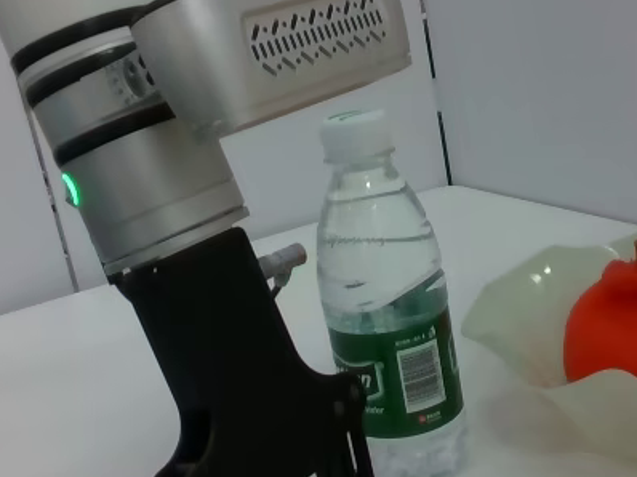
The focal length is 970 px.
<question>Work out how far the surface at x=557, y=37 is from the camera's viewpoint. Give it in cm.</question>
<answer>approx. 80.4 centimetres</answer>
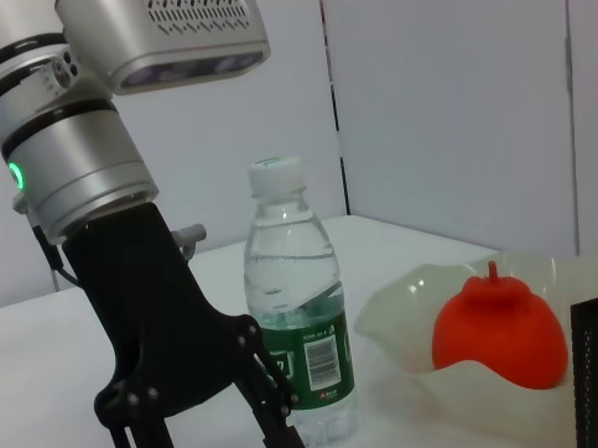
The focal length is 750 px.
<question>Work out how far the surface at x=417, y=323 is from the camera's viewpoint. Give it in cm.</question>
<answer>approx. 55.2 centimetres</answer>
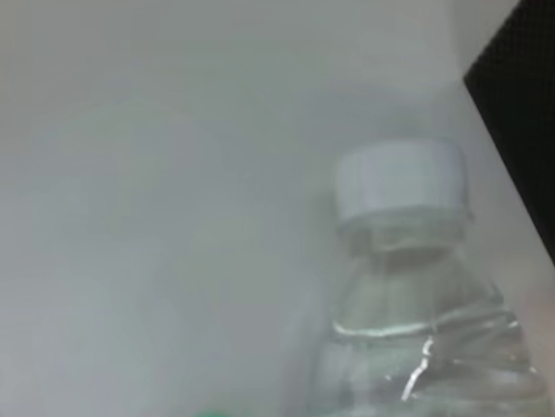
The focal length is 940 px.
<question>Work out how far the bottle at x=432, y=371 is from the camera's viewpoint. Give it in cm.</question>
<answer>approx. 20.5 centimetres</answer>
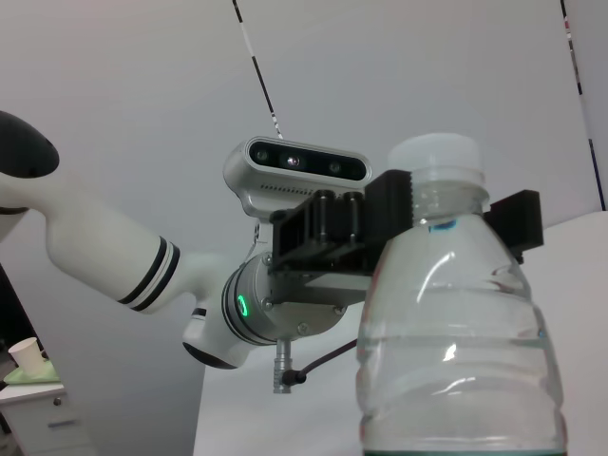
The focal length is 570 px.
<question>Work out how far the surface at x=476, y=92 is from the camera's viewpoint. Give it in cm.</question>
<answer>approx. 76.9 centimetres</answer>
